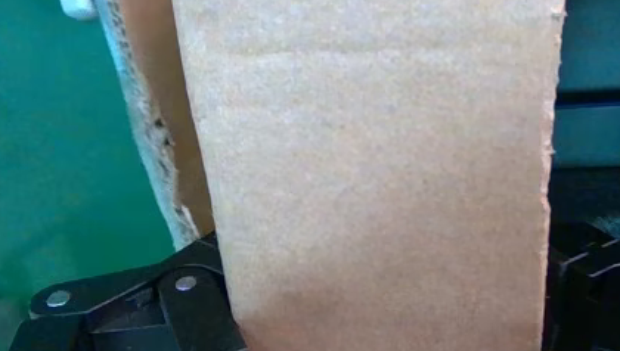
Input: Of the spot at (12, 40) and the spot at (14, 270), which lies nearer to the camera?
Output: spot at (12, 40)
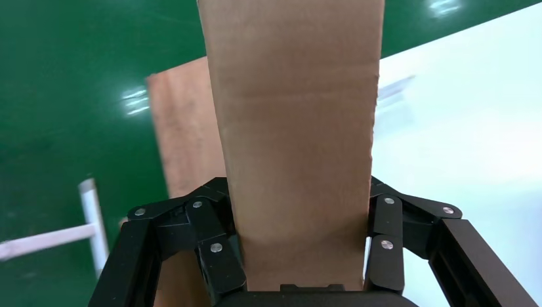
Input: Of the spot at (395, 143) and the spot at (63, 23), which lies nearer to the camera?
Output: spot at (395, 143)
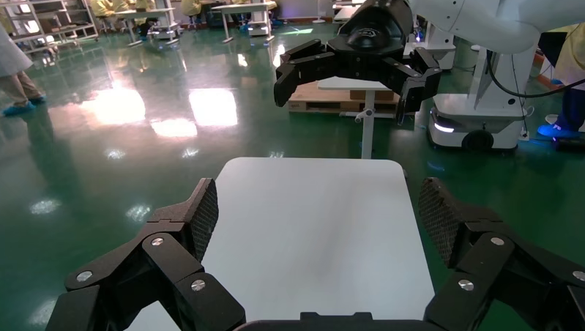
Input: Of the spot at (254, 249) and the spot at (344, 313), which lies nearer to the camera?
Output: spot at (344, 313)
